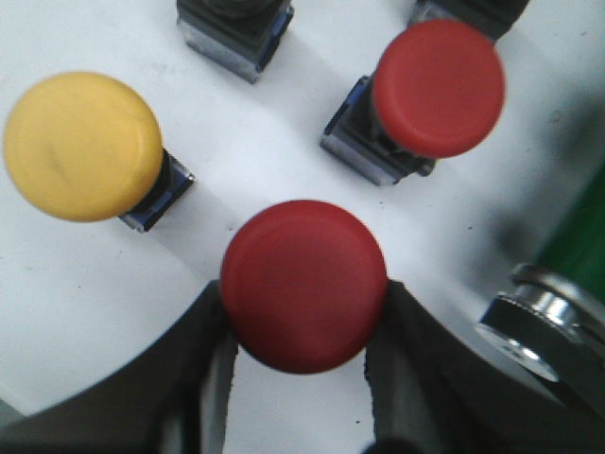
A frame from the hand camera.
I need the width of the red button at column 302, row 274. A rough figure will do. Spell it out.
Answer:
Four centimetres
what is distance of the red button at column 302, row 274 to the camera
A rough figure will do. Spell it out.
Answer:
Eleven centimetres
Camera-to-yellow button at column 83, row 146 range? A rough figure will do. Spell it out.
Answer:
Twelve centimetres
